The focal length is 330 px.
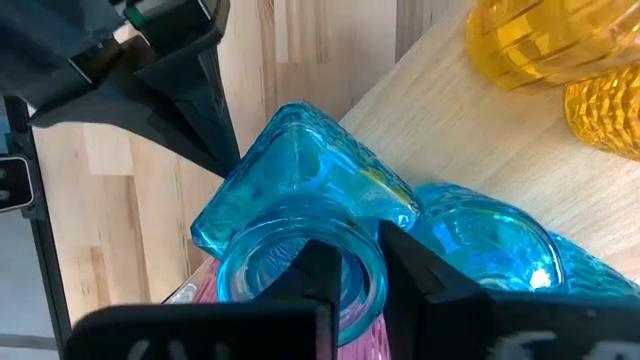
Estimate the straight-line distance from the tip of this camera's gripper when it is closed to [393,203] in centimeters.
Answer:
1.8

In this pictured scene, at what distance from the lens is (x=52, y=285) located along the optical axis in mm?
320

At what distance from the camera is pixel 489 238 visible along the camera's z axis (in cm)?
14.0

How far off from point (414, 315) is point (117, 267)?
1.068 ft

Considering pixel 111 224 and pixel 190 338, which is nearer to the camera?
pixel 190 338

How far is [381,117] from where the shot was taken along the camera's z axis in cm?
19.8

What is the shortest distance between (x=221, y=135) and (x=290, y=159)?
0.043 meters

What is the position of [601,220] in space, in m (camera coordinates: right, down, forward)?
(0.163, 0.024, 0.191)

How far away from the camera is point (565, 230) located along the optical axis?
0.195 metres

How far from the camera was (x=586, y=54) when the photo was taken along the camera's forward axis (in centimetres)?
10.6

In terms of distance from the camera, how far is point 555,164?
0.188 meters

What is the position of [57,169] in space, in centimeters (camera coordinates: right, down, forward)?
(-24.5, -0.9, 29.2)

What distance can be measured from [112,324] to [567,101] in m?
0.220

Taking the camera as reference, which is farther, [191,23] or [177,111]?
[177,111]

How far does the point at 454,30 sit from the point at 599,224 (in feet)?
0.471

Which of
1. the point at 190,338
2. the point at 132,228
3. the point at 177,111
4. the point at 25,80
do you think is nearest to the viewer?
the point at 190,338

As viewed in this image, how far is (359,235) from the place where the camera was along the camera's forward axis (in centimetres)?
9.4

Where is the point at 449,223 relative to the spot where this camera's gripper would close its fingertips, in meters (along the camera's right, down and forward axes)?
(0.043, 0.001, 0.033)

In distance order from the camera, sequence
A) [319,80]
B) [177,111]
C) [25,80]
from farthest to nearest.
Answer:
[319,80], [177,111], [25,80]

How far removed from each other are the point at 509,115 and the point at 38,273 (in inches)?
17.10

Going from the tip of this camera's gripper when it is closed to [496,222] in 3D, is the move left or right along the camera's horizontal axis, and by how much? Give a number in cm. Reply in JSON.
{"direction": "right", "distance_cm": 6.4}

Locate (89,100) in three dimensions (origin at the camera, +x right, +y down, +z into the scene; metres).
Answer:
(-0.079, -0.026, 0.107)

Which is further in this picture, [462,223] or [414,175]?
[414,175]

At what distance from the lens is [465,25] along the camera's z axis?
17.9cm

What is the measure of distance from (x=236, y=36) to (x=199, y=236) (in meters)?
0.178

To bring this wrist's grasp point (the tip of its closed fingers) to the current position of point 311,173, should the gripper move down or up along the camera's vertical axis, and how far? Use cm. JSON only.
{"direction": "up", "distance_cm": 2.1}

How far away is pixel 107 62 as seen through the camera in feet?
0.389
